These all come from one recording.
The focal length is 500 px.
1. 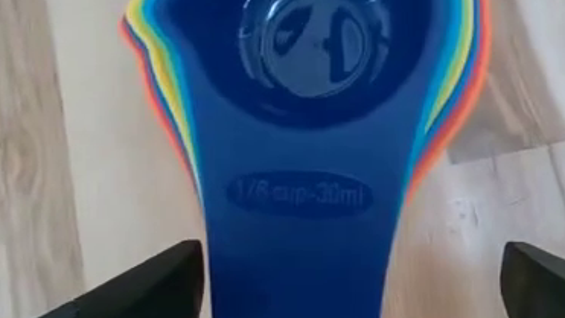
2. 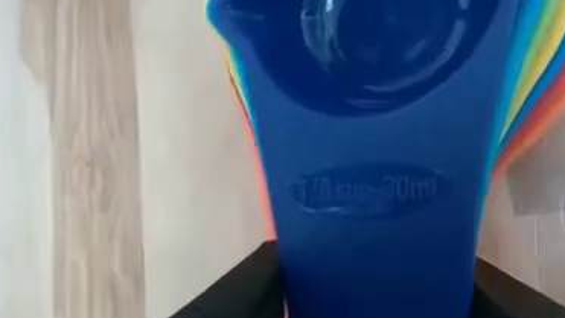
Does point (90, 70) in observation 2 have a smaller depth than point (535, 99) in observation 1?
Nope
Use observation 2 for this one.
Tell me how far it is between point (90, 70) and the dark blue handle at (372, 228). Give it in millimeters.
171
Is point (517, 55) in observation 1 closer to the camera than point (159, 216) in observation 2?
Yep
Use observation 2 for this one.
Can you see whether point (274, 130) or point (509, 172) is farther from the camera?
point (509, 172)
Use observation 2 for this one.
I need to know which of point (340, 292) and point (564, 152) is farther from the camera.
point (564, 152)
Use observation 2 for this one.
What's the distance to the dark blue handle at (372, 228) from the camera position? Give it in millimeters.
85
